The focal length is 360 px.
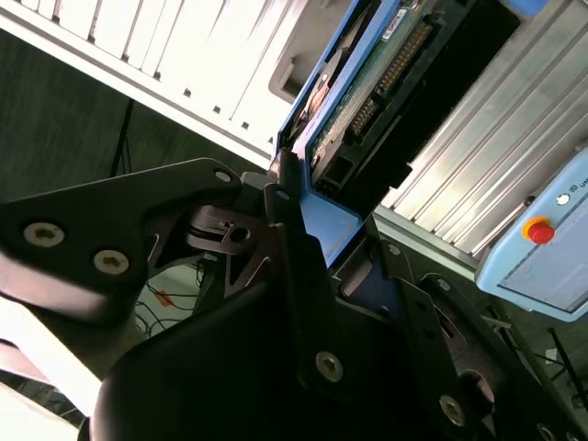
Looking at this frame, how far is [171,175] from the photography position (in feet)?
0.327

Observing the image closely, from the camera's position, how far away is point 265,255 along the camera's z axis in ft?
0.318

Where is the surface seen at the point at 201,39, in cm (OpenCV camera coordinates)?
(-10.4, -20.5, 41.3)

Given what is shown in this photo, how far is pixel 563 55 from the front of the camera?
41.7 cm

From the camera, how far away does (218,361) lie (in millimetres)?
64

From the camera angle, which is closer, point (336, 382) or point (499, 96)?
point (336, 382)

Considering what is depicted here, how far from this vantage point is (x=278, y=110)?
0.454 m

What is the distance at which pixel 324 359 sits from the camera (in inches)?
2.68

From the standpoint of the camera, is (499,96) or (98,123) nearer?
(499,96)

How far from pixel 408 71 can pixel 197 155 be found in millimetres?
1295

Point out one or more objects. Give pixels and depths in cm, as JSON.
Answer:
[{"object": "disk", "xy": [367, 83], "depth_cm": 12.5}]

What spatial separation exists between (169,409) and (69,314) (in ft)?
0.094

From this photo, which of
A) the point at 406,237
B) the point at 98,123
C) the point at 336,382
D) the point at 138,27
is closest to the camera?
the point at 336,382

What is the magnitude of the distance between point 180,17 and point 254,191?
37.5 centimetres

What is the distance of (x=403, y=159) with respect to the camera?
0.124m

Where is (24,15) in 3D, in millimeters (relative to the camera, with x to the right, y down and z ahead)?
(-298, -226, 400)

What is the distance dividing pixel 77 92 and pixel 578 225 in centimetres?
140.9

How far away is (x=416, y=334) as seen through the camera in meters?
0.087
